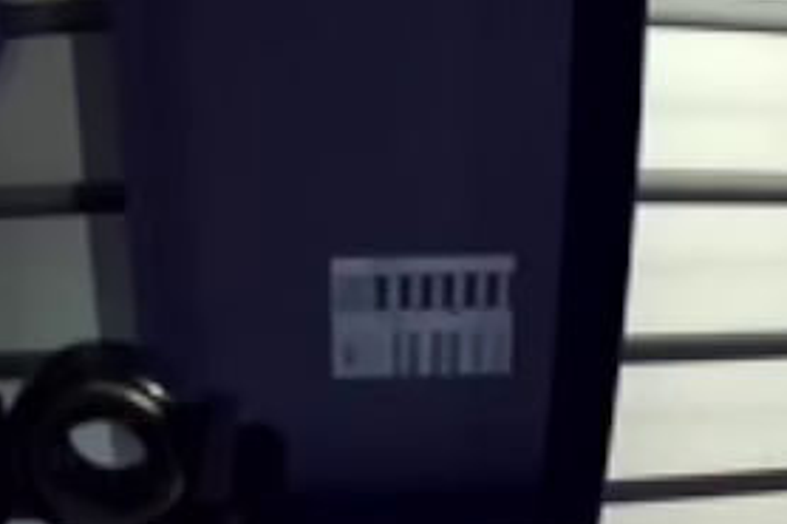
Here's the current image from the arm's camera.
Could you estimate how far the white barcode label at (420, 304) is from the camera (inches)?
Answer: The white barcode label at (420, 304) sits about 11.7 inches away.
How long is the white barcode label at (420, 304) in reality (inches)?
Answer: Roughly 2.0 inches at its longest.
